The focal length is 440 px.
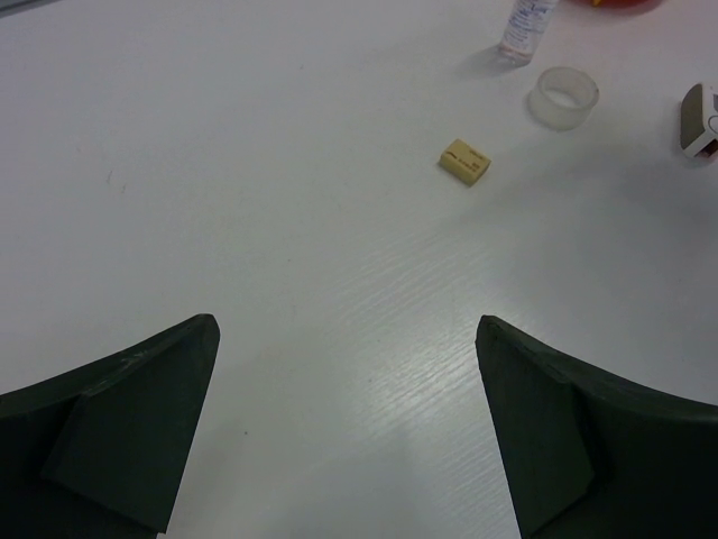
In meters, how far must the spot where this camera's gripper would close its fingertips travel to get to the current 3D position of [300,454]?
0.135

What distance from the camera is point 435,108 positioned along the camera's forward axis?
362 mm

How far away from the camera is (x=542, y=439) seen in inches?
3.82

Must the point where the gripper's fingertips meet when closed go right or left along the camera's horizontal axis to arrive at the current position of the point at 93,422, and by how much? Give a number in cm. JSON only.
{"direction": "left", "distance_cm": 4.5}

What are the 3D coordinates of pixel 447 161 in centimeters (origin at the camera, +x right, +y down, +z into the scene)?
(6.4, -8.6, 33.0)

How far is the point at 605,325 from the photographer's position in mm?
289

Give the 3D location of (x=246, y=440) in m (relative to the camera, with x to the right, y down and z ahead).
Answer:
(-0.067, 0.095, 0.252)

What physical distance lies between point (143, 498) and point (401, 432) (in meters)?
0.178

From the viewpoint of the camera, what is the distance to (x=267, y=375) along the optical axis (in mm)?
268

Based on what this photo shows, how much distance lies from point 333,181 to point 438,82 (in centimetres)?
13.7

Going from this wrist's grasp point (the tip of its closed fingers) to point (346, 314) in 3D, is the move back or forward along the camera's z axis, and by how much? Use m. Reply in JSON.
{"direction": "forward", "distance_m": 0.136}

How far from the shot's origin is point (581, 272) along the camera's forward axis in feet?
1.000

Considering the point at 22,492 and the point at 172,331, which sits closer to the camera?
the point at 22,492

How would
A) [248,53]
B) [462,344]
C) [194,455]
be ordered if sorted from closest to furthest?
[194,455]
[462,344]
[248,53]

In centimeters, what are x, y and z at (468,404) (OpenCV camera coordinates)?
(6.4, 7.8, 26.5)

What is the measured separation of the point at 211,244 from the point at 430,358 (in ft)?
0.546

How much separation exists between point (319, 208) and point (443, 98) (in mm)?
149

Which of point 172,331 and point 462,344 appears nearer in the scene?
point 172,331

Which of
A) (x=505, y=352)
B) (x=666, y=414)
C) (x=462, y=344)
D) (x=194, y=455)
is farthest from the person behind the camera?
(x=462, y=344)

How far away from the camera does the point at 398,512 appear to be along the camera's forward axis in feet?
0.788

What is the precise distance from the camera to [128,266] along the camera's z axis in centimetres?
29.3

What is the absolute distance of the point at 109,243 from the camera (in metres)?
0.300

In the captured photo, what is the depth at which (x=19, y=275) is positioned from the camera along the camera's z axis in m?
0.288

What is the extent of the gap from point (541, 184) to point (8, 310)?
0.380 m

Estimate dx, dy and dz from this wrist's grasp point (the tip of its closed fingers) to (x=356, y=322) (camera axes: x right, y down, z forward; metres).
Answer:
(0.002, 0.014, 0.134)

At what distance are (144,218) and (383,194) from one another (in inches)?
6.76
